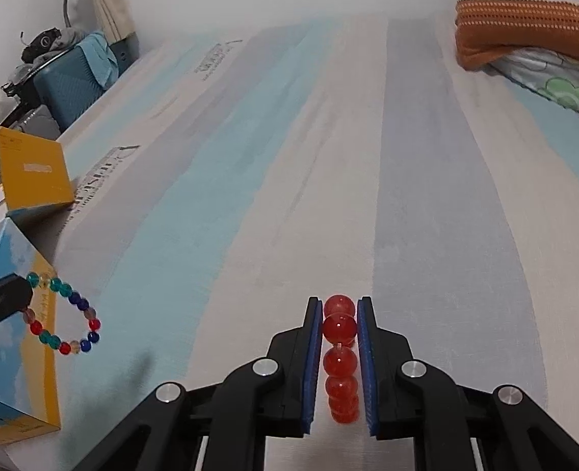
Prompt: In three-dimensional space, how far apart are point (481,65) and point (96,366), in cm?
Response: That's roughly 92.5cm.

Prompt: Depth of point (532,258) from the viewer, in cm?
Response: The camera is 24.1cm from point (532,258).

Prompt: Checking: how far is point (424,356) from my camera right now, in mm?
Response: Roughly 213mm.

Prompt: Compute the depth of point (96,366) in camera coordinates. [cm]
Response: Approximately 26.1cm.

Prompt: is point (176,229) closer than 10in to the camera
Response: No.

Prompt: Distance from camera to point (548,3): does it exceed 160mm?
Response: Yes.

